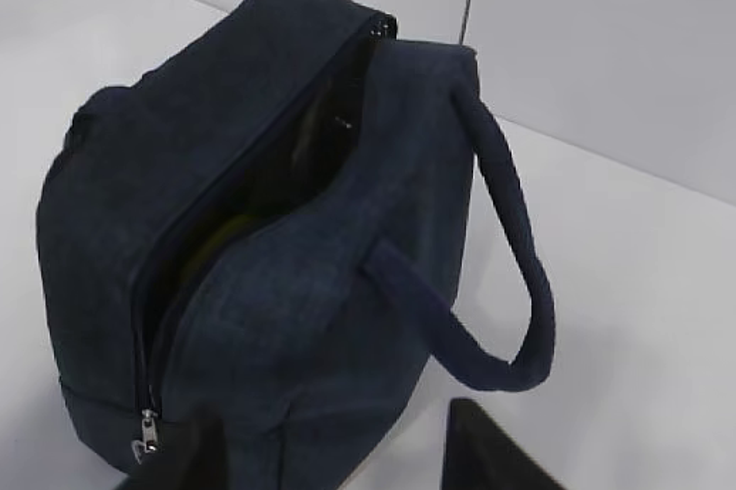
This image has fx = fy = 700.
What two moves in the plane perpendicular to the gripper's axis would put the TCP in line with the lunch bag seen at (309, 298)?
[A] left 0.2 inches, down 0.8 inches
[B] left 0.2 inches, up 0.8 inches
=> [A] left 0.2 inches, down 0.8 inches
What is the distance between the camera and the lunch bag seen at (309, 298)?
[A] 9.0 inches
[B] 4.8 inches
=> [A] 9.0 inches
